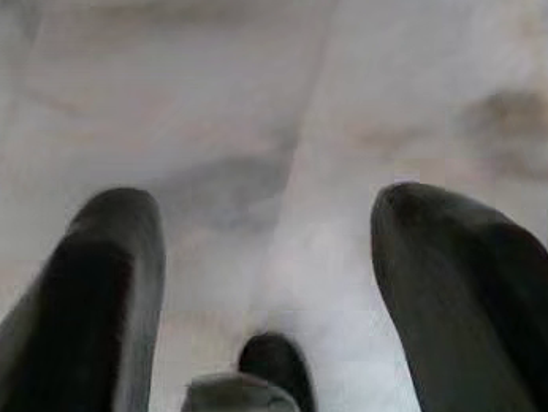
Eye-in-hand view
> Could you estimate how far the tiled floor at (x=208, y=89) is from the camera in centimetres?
Roughly 69.6 cm
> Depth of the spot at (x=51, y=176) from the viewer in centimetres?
Roughly 68.5 cm
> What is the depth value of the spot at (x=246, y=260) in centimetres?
Roughly 66.6 cm
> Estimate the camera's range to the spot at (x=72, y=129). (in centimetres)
Roughly 69.3 cm
